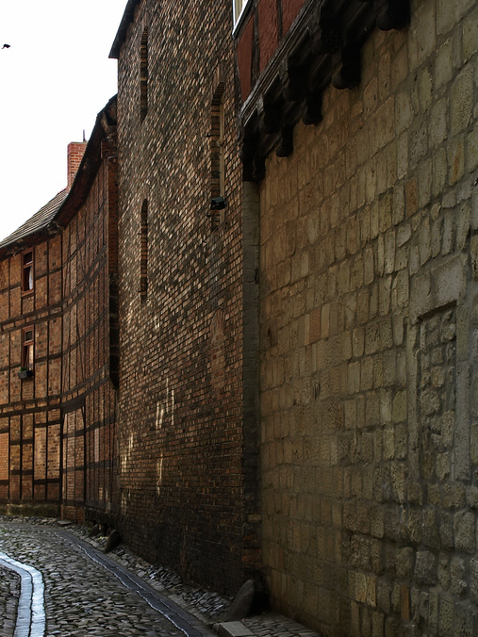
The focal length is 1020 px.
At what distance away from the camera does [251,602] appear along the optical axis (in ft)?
28.2

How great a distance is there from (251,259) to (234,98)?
1.71 m

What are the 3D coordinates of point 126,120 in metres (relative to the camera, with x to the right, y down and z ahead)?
(-1.90, -3.36, 17.32)

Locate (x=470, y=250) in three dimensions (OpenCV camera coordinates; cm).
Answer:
(110, -32, 489)

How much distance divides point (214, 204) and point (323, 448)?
3.59m

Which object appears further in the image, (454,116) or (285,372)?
(285,372)

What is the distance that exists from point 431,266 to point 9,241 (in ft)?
82.4

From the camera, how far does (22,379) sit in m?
28.1

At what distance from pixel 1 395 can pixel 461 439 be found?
25545 millimetres

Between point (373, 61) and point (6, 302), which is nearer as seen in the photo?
point (373, 61)

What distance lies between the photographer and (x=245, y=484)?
913cm

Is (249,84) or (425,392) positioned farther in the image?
(249,84)

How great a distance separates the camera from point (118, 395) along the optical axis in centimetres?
1737

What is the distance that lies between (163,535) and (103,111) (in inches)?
349

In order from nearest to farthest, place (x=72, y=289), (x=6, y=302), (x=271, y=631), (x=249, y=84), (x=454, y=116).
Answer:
(x=454, y=116) < (x=271, y=631) < (x=249, y=84) < (x=72, y=289) < (x=6, y=302)

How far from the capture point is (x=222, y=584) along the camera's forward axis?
31.8 feet

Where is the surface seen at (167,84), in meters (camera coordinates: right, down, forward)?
(-0.95, -3.12, 13.62)

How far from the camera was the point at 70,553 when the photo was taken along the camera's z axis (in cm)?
1586

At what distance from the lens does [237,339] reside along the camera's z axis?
9487 millimetres

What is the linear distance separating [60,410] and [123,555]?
10931mm

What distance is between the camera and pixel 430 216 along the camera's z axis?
5449 mm

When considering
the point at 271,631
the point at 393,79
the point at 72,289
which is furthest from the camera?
the point at 72,289

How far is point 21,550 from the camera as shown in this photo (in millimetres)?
16539
